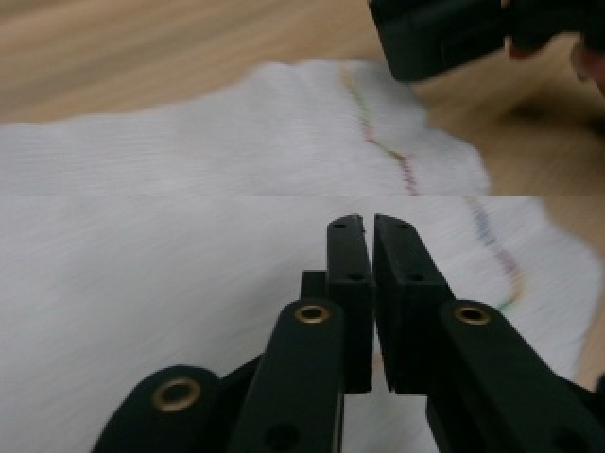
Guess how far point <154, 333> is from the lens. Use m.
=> 0.125 metres
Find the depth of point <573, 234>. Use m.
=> 0.174 metres
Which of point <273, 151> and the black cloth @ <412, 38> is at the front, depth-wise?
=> not visible
